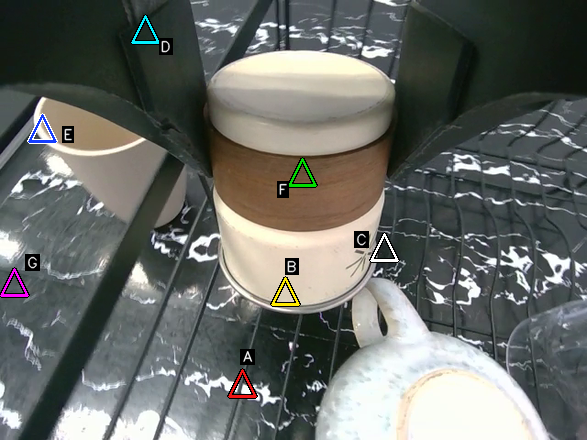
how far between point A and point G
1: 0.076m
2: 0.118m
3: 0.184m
3
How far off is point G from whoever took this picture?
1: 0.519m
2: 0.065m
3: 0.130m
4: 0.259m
4
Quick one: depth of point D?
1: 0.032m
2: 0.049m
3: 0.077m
3
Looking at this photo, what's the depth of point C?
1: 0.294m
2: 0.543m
1
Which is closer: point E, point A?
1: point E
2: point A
1
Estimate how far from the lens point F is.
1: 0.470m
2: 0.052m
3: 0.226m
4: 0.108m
4
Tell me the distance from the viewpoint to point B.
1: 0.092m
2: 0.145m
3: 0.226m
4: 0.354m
2
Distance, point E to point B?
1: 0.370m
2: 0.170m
2
